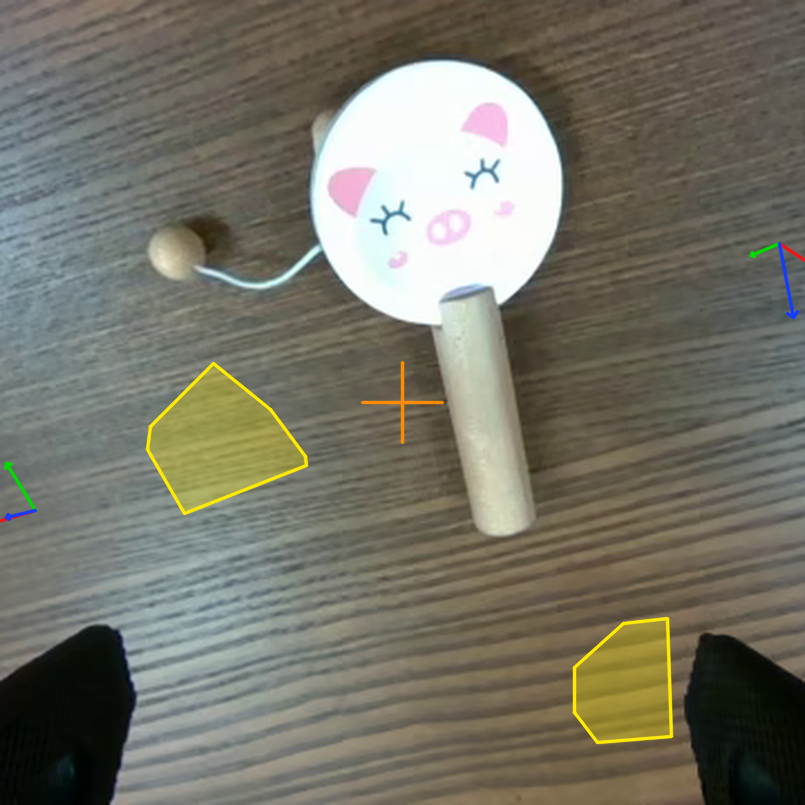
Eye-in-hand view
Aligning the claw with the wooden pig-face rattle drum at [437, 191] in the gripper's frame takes 0.5 cm to the right and 4.9 cm up.
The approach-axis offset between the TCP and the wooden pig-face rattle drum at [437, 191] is 7.3 cm.
